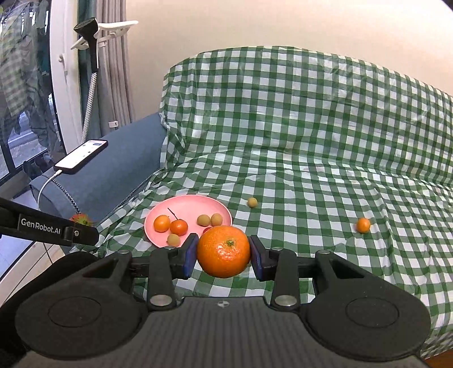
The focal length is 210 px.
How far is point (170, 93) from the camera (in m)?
0.766
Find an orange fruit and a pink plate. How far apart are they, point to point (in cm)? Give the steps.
Orange fruit: pixel (222, 248), depth: about 12.1 cm
Pink plate: pixel (187, 207), depth: about 54.3 cm
Offset across the image: about 9.3 cm
Depth offset = 54.3 - 12.1 = 42.2 cm
Straight-line distance = sqrt(offset across the image^2 + depth offset^2) = sqrt(9.3^2 + 42.2^2) = 43.2 cm
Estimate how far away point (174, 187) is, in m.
0.627
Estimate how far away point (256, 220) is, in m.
0.521
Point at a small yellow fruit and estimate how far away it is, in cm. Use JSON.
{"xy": [203, 220], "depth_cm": 48.6}
